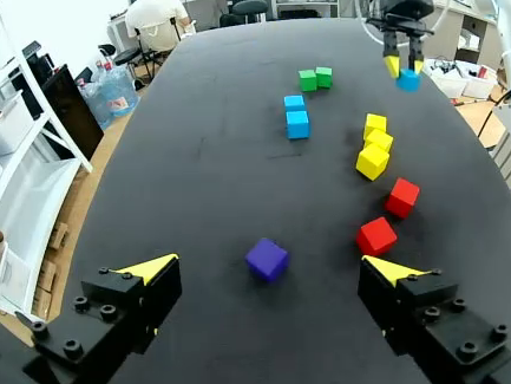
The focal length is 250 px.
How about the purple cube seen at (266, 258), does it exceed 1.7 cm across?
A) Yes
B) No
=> A
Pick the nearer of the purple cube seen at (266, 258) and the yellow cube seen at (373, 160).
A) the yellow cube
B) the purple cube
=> B
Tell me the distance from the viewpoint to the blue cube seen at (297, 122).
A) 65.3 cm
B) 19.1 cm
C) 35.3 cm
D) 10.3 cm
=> C
